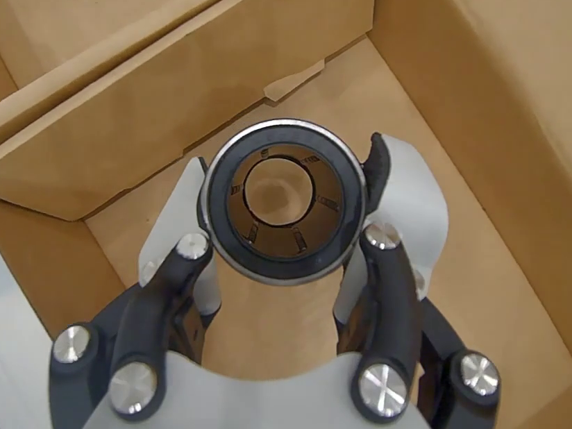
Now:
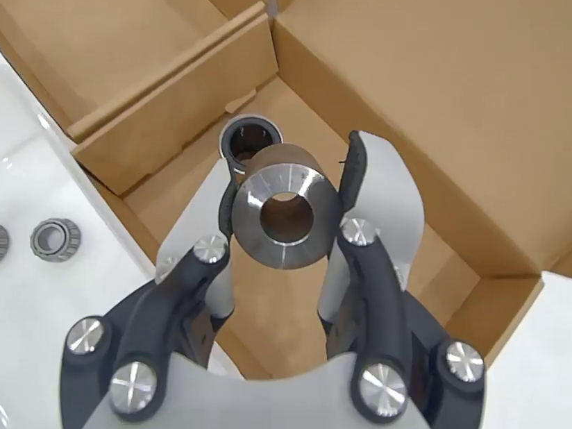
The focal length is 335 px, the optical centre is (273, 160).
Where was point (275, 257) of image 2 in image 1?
moved
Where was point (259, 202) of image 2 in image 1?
moved
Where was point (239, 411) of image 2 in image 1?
on the gripper
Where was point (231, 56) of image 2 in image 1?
out of view
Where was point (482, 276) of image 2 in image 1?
out of view
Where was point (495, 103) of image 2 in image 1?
out of view
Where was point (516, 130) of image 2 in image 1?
out of view
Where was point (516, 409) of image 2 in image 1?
out of view
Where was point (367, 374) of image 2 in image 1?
on the gripper
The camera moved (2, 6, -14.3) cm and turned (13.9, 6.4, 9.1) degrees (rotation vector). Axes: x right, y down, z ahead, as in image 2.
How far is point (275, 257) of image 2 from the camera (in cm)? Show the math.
Same point in image 1: it moved, so can't triangulate
Depth by eye ~ 11.2 cm
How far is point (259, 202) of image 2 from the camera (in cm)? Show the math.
Same point in image 1: it moved, so can't triangulate
Depth by eye ~ 11.2 cm
